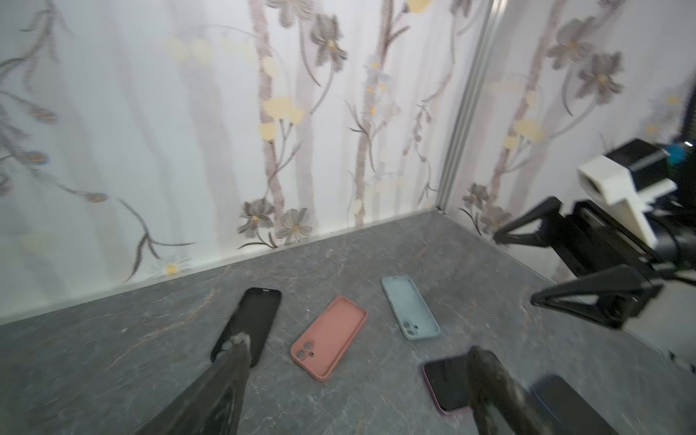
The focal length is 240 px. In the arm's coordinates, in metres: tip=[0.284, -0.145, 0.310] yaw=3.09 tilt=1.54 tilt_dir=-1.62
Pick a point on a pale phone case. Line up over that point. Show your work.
Pale phone case: at (317, 351)
Where the gripper would land: below the picture
Error right in the picture ≈ -0.025 m
Error up in the picture ≈ 0.202 m
Picture right, in the arm's axes = (cos(yaw), sin(yaw)) = (cos(3.09), sin(3.09)) = (-0.999, 0.052)
Picture up, in the arm's axes = (-sin(yaw), cos(yaw)) = (-0.052, -0.999)
Move = error right × picture right + error up × picture up = -0.025 × (-0.999, 0.052) + 0.202 × (-0.052, -0.999) = (0.014, -0.203) m
Target = tip + move = (0.284, -0.145) + (0.014, -0.203) = (0.298, -0.348) m
Length of the move = √(0.014² + (-0.203)²) = 0.203 m
Lined up to begin with (within 0.02 m)? 0.203 ≥ 0.02, so no
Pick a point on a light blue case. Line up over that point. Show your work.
Light blue case: at (419, 327)
Where the gripper would land: below the picture
Error right in the picture ≈ 0.165 m
Error up in the picture ≈ 0.262 m
Picture right, in the arm's axes = (cos(yaw), sin(yaw)) = (cos(3.09), sin(3.09)) = (-0.999, 0.052)
Picture up, in the arm's axes = (-sin(yaw), cos(yaw)) = (-0.052, -0.999)
Move = error right × picture right + error up × picture up = 0.165 × (-0.999, 0.052) + 0.262 × (-0.052, -0.999) = (-0.178, -0.253) m
Target = tip + move = (0.284, -0.145) + (-0.178, -0.253) = (0.106, -0.398) m
Length of the move = √((-0.178)² + (-0.253)²) = 0.309 m
Lined up to begin with (within 0.02 m)? 0.309 ≥ 0.02, so no
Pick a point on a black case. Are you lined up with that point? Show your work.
Black case: at (255, 311)
Where the gripper would land: below the picture
Error right in the picture ≈ -0.152 m
Error up in the picture ≈ 0.267 m
Picture right, in the arm's axes = (cos(yaw), sin(yaw)) = (cos(3.09), sin(3.09)) = (-0.999, 0.052)
Picture up, in the arm's axes = (-sin(yaw), cos(yaw)) = (-0.052, -0.999)
Move = error right × picture right + error up × picture up = -0.152 × (-0.999, 0.052) + 0.267 × (-0.052, -0.999) = (0.138, -0.275) m
Target = tip + move = (0.284, -0.145) + (0.138, -0.275) = (0.422, -0.420) m
Length of the move = √(0.138² + (-0.275)²) = 0.308 m
Lined up (within 0.02 m)? 0.308 ≥ 0.02, so no
